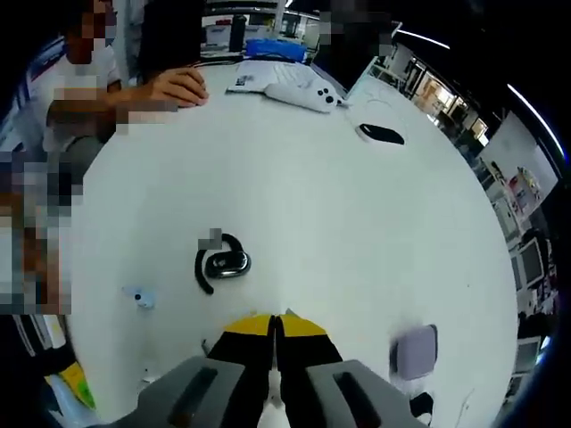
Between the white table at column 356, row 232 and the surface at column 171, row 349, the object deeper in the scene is the white table at column 356, row 232.
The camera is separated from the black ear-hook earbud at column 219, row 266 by 5.0 inches.
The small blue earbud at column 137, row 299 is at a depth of 3.9 inches.
